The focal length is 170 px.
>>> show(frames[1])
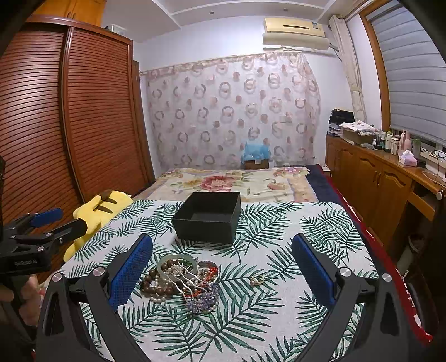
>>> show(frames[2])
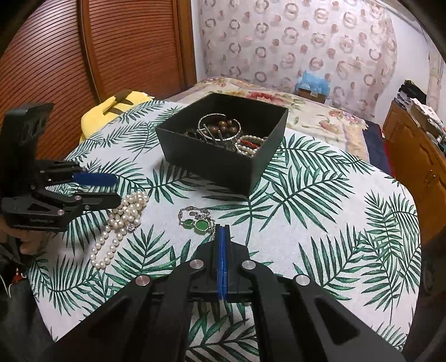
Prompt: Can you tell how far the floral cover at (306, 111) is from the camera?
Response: 94 cm.

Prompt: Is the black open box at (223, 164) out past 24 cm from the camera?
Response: Nope.

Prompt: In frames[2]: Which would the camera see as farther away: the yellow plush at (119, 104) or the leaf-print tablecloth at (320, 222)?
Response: The yellow plush.

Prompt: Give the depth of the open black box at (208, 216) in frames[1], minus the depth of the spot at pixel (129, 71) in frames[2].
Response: -28 cm.

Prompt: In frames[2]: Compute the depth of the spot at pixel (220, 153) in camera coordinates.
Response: 16 cm.

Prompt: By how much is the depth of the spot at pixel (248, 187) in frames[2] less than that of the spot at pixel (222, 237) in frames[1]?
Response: 16 cm.

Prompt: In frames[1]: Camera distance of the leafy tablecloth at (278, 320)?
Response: 17 cm.

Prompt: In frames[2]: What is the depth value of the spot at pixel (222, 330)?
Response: 10 cm.

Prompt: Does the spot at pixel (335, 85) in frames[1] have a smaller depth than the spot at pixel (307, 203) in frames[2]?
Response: Nope.

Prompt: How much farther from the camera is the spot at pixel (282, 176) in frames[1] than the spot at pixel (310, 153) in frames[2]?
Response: 112 cm.

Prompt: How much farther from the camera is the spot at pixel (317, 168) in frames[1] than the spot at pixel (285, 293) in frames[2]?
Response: 130 cm.

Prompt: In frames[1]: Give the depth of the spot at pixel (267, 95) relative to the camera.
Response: 187 cm.

